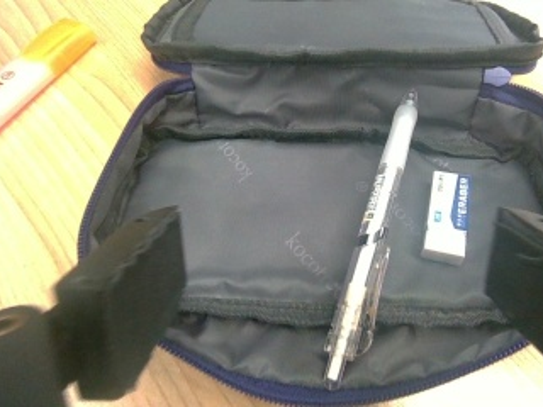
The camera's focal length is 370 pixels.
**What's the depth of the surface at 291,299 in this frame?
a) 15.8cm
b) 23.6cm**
a)

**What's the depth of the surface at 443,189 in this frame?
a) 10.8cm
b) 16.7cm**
b)

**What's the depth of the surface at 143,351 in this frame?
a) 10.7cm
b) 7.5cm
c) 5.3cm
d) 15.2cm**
b)

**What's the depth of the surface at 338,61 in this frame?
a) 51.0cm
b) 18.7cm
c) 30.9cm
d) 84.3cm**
b)

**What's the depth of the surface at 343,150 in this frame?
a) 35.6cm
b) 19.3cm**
b)

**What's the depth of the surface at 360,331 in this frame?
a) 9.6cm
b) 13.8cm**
b)

